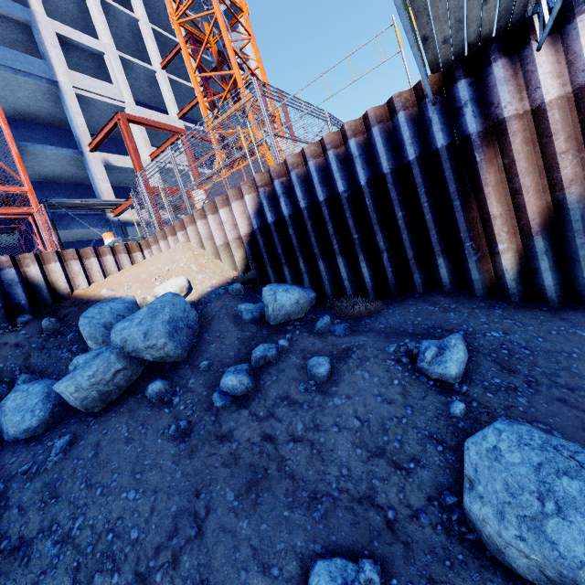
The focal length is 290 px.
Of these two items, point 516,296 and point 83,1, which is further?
point 83,1

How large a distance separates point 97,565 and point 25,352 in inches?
226

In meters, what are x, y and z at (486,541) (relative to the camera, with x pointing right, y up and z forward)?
(1.65, -2.11, 2.48)

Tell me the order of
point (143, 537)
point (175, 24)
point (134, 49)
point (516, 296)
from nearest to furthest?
point (143, 537) → point (516, 296) → point (175, 24) → point (134, 49)

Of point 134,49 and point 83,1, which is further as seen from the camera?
point 134,49

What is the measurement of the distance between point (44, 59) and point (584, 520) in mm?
26489

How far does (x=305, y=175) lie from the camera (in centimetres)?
685

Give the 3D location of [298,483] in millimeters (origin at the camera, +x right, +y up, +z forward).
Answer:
(67, -2160, 3299)

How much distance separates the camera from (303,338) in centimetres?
520

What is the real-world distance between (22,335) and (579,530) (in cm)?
977

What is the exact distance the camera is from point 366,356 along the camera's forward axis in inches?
171

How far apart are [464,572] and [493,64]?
661 cm

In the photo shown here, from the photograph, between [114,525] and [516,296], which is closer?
[114,525]

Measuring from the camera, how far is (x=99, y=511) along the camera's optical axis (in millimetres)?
3371

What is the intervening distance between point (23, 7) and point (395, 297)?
83.6ft

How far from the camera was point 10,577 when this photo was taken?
122 inches

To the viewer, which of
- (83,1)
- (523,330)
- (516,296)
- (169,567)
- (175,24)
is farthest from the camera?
(83,1)

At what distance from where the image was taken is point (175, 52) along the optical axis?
73.0 feet

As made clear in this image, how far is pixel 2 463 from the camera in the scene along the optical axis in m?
4.35

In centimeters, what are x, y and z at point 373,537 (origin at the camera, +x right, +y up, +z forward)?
(76, -229, 274)

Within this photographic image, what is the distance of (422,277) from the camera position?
19.7 feet

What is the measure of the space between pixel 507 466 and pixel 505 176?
15.5 feet

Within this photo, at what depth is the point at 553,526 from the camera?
1979 mm
